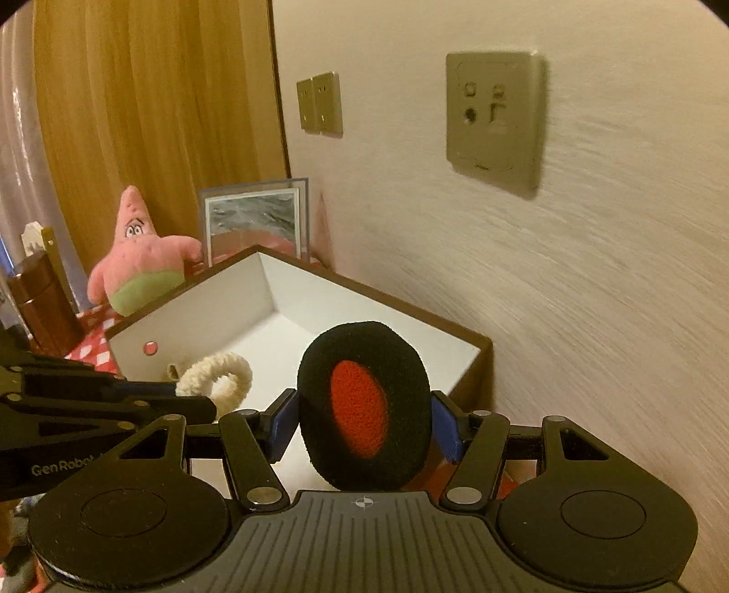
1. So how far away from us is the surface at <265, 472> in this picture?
2.8 inches
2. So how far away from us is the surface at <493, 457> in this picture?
3.0 inches
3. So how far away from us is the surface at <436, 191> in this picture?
10.5 inches
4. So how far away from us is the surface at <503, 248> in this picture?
8.7 inches
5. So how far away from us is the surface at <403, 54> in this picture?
9.0 inches
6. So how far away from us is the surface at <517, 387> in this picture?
9.7 inches
